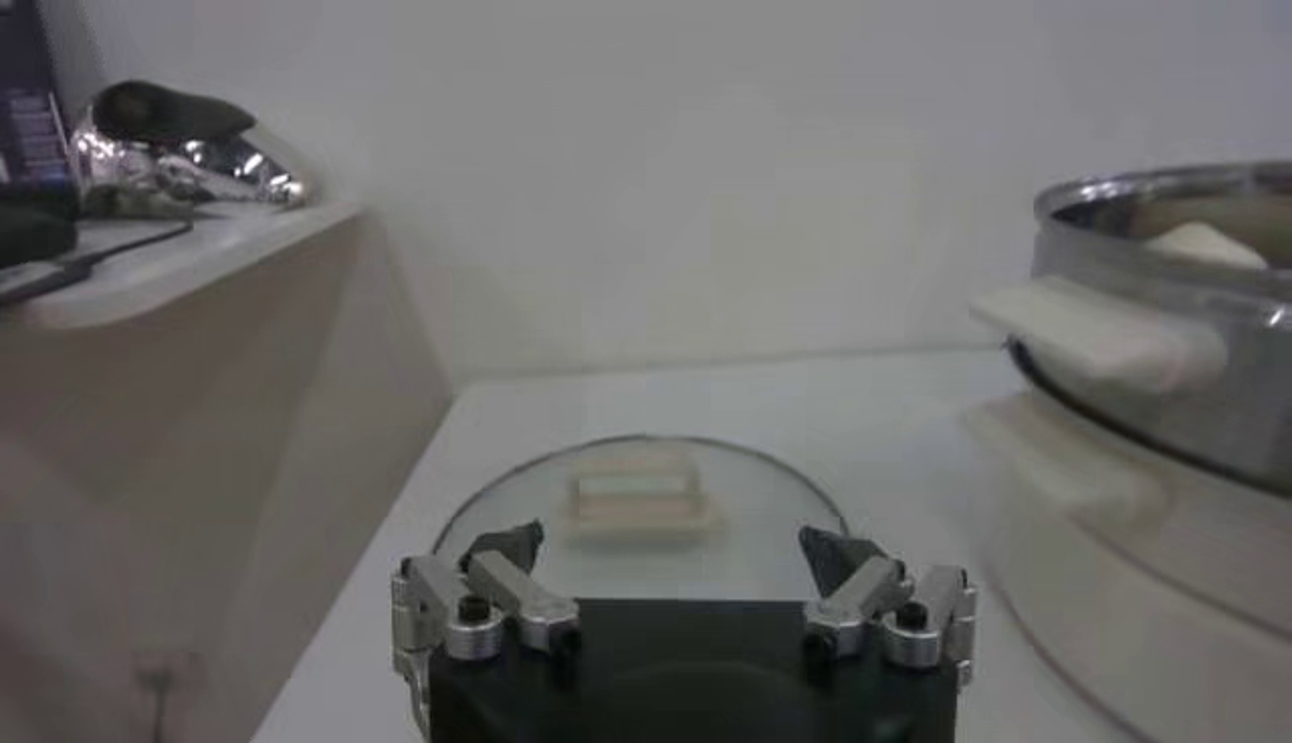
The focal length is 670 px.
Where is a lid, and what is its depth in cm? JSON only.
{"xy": [671, 513], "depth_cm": 42.9}
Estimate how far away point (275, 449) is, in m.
0.76
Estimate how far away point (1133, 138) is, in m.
0.61
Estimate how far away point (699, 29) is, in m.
0.58
